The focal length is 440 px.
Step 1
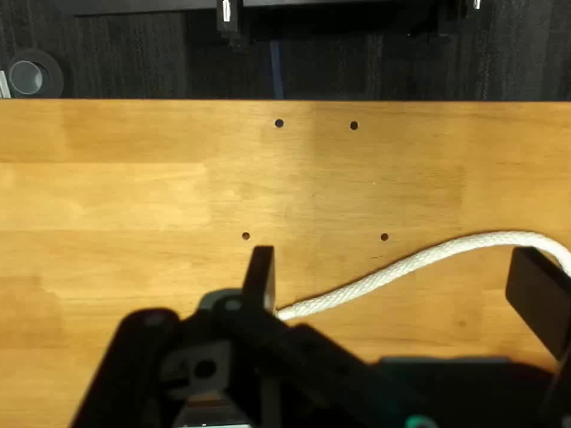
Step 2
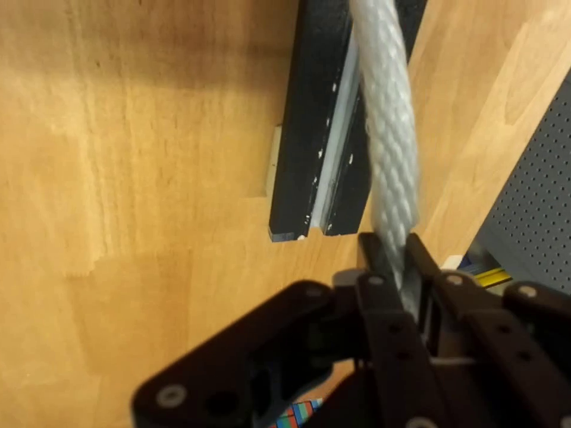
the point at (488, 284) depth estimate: 1.1 m
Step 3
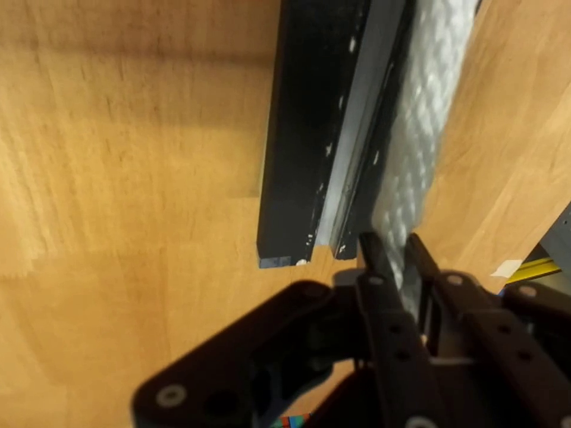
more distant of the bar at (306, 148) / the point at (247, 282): the point at (247, 282)
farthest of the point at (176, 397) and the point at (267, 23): the point at (267, 23)
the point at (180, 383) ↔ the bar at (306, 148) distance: 0.1 m
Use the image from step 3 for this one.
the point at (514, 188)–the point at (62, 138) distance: 0.3 m
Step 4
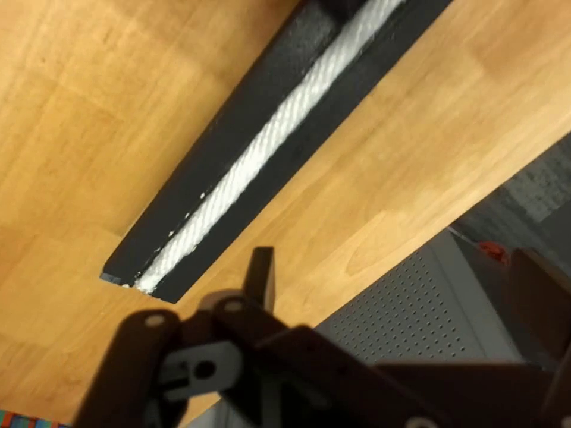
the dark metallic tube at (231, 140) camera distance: 0.3 m
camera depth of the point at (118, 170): 0.4 m
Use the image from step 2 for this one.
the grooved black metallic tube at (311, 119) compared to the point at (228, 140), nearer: the grooved black metallic tube at (311, 119)
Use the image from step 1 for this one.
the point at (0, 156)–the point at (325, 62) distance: 0.9 m
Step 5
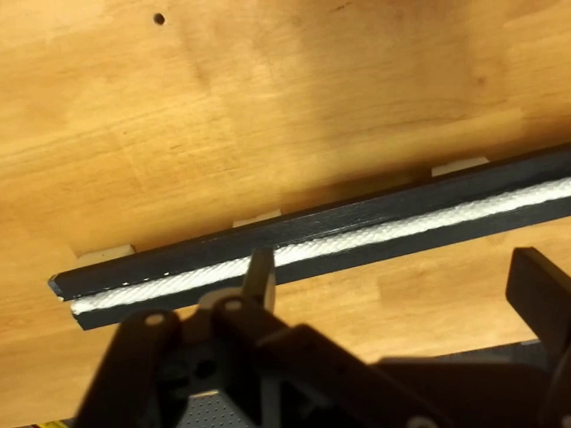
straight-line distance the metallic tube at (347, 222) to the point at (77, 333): 0.4 m
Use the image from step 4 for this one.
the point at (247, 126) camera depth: 0.3 m
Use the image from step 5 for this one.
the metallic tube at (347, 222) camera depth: 0.4 m
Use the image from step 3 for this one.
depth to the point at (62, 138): 0.2 m
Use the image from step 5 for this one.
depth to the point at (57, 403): 0.6 m
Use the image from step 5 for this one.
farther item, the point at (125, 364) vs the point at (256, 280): the point at (256, 280)
